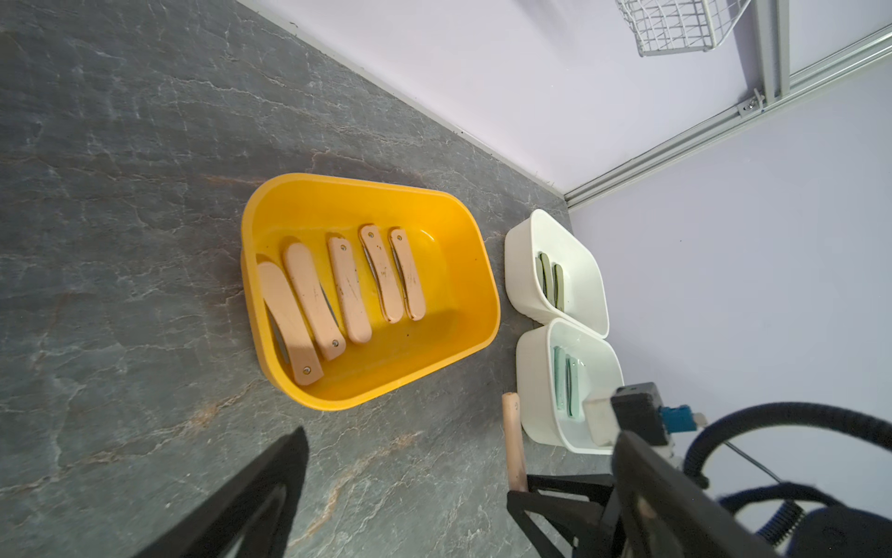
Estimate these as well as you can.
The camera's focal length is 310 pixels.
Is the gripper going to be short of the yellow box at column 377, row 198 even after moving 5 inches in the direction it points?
Yes.

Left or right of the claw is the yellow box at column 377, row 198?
Pretty sure it's left.

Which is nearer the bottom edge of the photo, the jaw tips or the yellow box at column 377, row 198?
The jaw tips are nearer the bottom of the photo than the yellow box at column 377, row 198.

